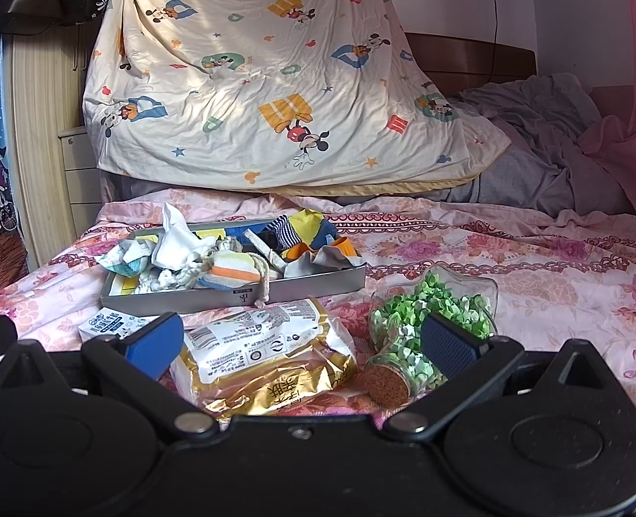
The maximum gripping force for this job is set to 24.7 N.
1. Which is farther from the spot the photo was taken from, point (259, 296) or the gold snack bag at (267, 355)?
point (259, 296)
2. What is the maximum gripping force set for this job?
The maximum gripping force is set to 24.7 N.
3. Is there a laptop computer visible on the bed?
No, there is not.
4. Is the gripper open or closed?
It is open.
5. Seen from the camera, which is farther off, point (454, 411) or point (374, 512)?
point (454, 411)
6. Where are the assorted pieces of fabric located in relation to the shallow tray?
The assorted pieces of fabric are in the shallow tray.
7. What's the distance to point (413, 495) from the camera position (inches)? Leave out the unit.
1.7
